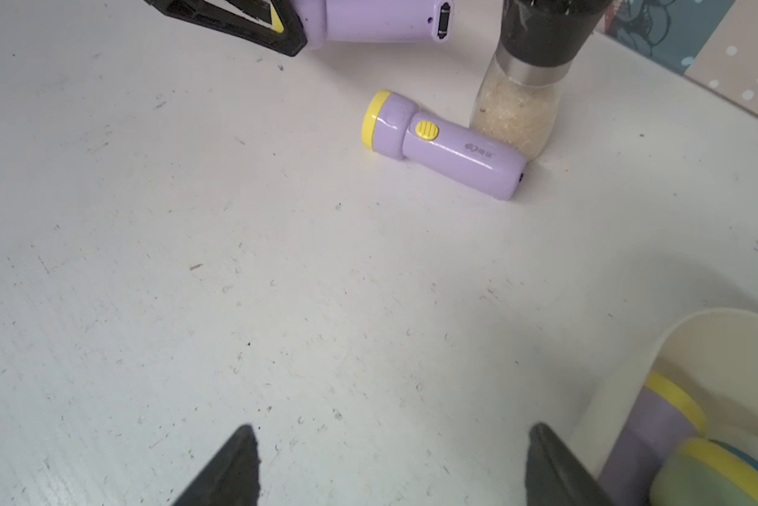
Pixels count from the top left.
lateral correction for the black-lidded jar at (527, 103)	right
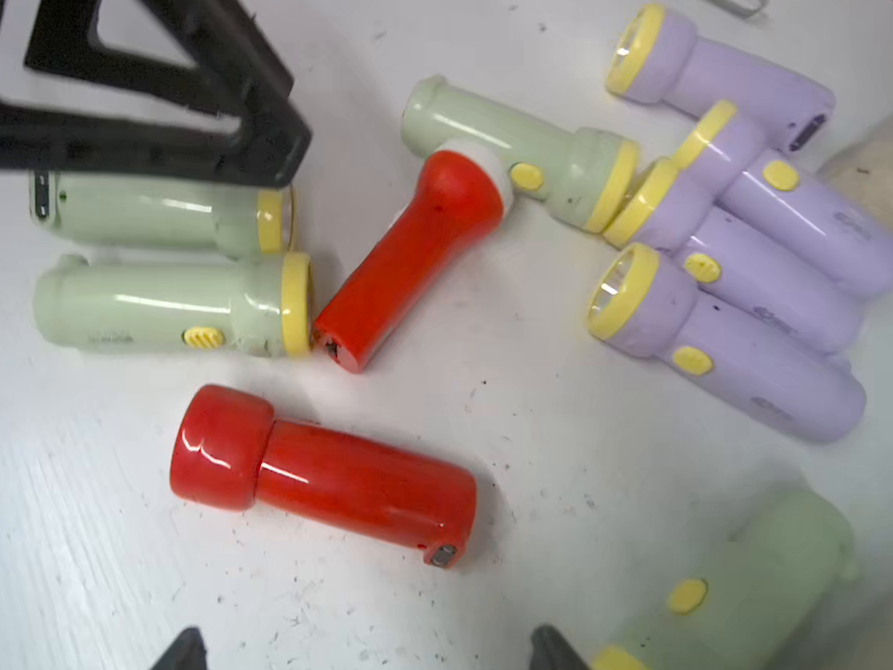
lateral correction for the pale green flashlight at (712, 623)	right
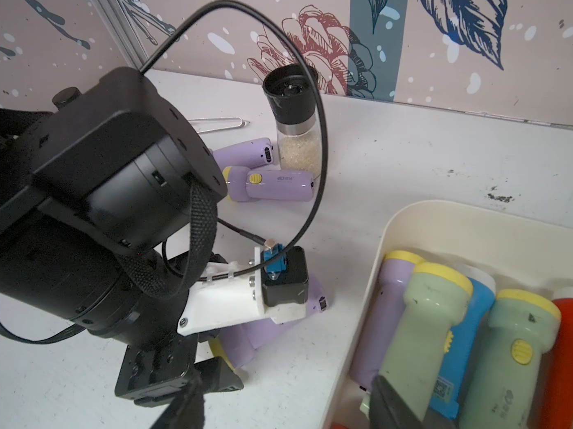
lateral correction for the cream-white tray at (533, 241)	right
